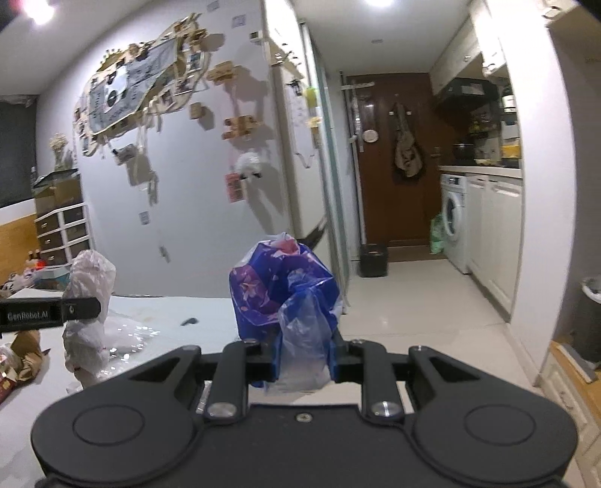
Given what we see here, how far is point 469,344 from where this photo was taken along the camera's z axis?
51.91 inches

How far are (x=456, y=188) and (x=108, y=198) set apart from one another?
2489 mm

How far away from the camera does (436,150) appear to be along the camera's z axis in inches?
103.02

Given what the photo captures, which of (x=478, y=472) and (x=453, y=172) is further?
(x=453, y=172)

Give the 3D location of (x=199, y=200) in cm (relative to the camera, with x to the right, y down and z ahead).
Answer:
(-42.3, -23.5, 101.5)

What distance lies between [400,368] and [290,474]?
2.42 inches

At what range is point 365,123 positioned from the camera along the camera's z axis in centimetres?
265.8

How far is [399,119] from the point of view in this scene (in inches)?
101.99

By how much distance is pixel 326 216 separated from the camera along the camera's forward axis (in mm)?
1490

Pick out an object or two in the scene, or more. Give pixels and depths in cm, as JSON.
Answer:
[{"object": "blue floral bag", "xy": [278, 289], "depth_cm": 17.1}]

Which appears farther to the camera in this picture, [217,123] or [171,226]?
[171,226]

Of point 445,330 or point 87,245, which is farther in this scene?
point 445,330

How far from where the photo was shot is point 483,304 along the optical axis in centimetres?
165.5

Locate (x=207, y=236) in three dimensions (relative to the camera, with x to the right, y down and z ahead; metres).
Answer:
(-0.396, -0.096, 1.057)

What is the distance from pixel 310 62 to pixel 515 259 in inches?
65.14

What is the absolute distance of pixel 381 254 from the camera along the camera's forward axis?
236.9 cm

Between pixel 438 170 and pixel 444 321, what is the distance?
1.804m

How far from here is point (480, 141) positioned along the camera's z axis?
7.545 feet
